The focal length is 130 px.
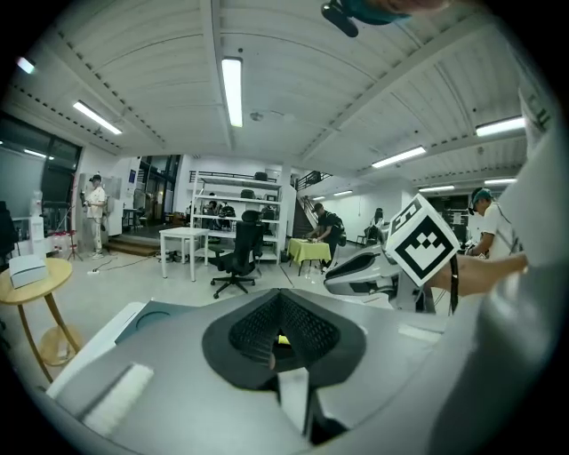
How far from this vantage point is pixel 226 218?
8.837ft

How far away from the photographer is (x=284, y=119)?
5.824 ft

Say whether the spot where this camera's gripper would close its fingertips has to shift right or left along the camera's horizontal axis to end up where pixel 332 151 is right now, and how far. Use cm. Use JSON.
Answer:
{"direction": "right", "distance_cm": 133.5}

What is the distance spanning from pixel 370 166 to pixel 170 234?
203.54 inches

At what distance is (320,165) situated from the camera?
3.754m

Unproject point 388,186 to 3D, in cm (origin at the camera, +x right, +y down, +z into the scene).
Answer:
(389.4, -142.7, 397.0)

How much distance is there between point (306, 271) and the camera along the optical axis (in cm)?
282.9

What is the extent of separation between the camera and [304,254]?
2.487m

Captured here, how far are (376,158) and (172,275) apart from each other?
17.307 feet

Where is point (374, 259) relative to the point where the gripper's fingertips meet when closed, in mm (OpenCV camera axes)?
(133, -3, 64)

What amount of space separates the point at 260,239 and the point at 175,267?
5.911 ft

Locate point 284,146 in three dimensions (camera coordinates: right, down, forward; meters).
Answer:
(0.107, -2.033, 3.132)

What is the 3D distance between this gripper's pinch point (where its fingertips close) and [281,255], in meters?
3.313

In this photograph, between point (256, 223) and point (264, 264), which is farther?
point (264, 264)

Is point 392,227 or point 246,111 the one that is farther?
point 246,111

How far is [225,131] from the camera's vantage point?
2.248 m

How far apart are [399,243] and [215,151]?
406.4 cm

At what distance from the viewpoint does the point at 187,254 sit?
8.804 ft

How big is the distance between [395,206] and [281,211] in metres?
3.963

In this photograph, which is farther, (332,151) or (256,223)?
(332,151)

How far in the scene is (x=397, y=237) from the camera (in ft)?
0.385

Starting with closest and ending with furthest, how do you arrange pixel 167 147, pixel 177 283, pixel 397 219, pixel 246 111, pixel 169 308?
1. pixel 397 219
2. pixel 169 308
3. pixel 177 283
4. pixel 246 111
5. pixel 167 147

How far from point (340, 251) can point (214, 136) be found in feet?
17.418

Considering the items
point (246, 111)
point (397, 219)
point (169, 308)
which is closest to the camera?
point (397, 219)

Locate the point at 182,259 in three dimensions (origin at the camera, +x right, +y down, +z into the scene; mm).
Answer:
(-2036, 696, 2392)

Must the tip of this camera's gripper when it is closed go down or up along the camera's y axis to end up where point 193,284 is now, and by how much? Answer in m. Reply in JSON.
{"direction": "down", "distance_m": 0.851}

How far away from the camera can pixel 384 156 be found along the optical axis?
2.764m
